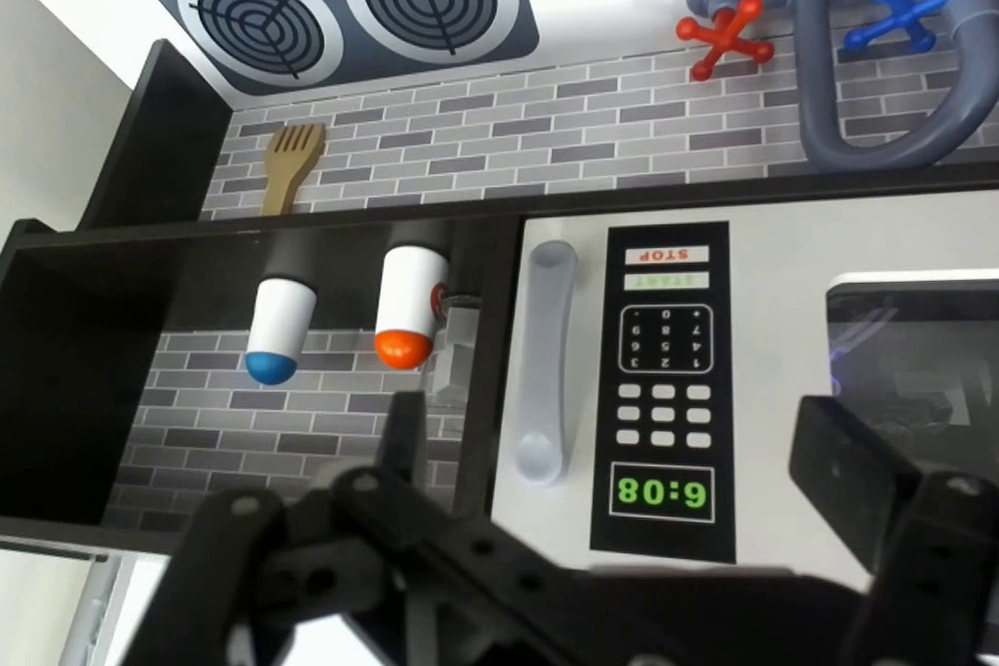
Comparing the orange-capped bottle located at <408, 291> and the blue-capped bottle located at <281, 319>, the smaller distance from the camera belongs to the orange-capped bottle.
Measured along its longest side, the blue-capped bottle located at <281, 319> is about 6 centimeters.
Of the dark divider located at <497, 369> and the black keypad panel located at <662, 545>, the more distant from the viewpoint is the dark divider.
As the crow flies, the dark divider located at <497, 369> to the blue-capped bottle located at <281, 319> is 16 centimeters.
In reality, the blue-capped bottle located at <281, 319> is 3 centimeters wide.
